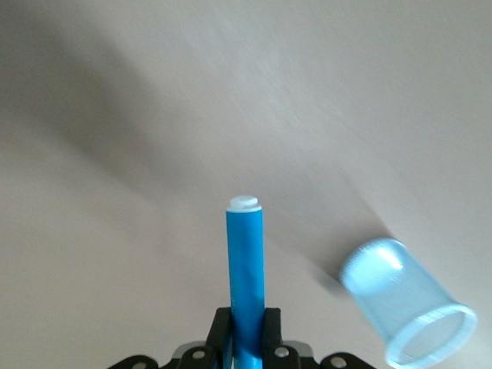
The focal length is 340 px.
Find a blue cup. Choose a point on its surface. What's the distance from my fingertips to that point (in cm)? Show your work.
Where the fingertips would meet: at (248, 326), depth ≈ 16.4 cm
Blue cup: at (407, 306), depth ≈ 29.5 cm
Forward = object depth − fingertip depth = 29.5 − 16.4 = 13.1 cm
Right of the fingertips ≈ 13.2 cm
Down from the fingertips ≈ 3.1 cm
Distance = √(forward² + right² + down²) = √(13.1² + 13.2² + 3.1²) = 18.9 cm
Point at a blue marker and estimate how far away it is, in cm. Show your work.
Position in the image: (246, 280)
Opposite edges: (231, 303), (265, 302)
Apparent size = √((265 − 231)² + (303 − 302)²) = 34 px
Real size ≈ 1.4 cm
Distance = focal length × real size / apparent size = 340 × 1.4 / 34 = 14.0 cm
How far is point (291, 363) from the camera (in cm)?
11.0
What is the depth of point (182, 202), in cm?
26.2
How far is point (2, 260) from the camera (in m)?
0.242
